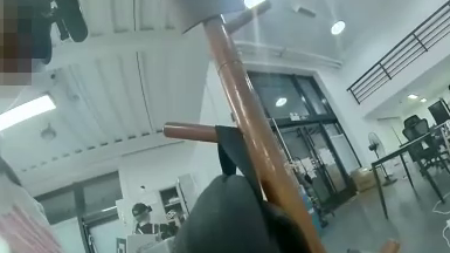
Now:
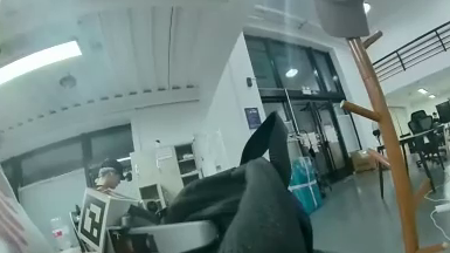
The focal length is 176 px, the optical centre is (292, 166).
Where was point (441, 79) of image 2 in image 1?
[429, 80]
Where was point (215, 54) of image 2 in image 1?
[189, 93]
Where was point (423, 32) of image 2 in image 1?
[401, 37]
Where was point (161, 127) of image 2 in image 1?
[147, 172]
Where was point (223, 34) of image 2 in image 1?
[192, 71]
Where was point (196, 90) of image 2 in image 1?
hidden
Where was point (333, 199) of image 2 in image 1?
[338, 225]
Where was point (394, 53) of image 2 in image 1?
[377, 64]
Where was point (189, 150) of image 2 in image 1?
[175, 193]
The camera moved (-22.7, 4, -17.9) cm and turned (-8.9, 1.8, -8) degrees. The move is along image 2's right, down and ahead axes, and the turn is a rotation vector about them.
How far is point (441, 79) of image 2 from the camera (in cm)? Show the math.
In image 1: (429, 80)
Lens distortion: too large to triangulate
Depth ≈ 412.5 cm
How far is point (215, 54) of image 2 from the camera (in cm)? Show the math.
In image 1: (189, 93)
Lens distortion: too large to triangulate
Depth ≈ 191.0 cm
